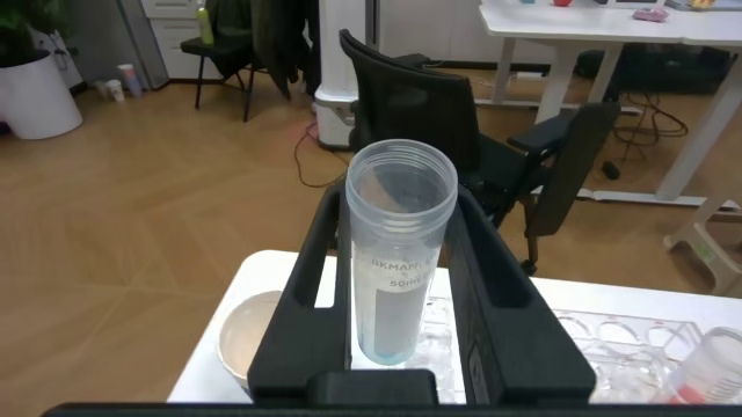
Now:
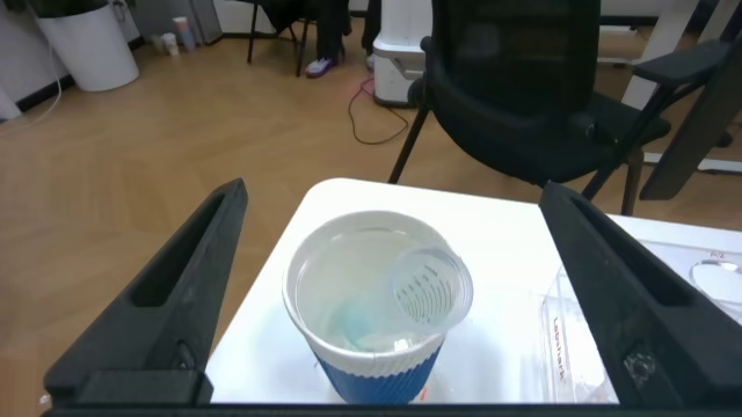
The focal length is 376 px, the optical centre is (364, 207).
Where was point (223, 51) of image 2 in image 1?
[170, 96]
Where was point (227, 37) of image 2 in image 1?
[175, 82]
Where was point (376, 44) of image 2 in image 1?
[317, 95]
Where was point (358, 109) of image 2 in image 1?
[304, 153]
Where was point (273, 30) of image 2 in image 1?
[220, 76]
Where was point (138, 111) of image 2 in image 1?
[82, 160]
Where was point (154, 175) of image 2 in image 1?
[101, 225]
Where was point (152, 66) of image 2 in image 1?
[96, 112]
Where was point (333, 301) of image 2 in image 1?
[247, 353]
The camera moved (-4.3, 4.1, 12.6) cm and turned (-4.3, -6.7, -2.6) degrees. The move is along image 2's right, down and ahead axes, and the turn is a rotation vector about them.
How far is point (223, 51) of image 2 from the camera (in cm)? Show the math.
Same point in image 1: (170, 96)
Lens distortion: small
Without the rotation = (170, 96) rotated by (4.3, 6.7, 2.6) degrees = (224, 64)
Disparity in y = 64 - 51 = 13 px
Pixels from centre = 64 - 207 = -143 px
Depth = (focal length * move down - pixels from centre * move ahead) / disparity = (376 * 4.1 - (-143) * 12.6) / 13 = (1541.6 - (-1801.8)) / 13 = 3343.4 / 13 = 257.2 cm
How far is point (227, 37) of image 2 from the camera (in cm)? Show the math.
Same point in image 1: (175, 82)
Lens distortion: small
Without the rotation = (175, 82) rotated by (4.3, 6.7, 2.6) degrees = (229, 50)
Disparity in y = 50 - 37 = 13 px
Pixels from centre = 50 - 207 = -157 px
Depth = (focal length * move down - pixels from centre * move ahead) / disparity = (376 * 4.1 - (-157) * 12.6) / 13 = (1541.6 - (-1978.2)) / 13 = 3519.8 / 13 = 270.8 cm
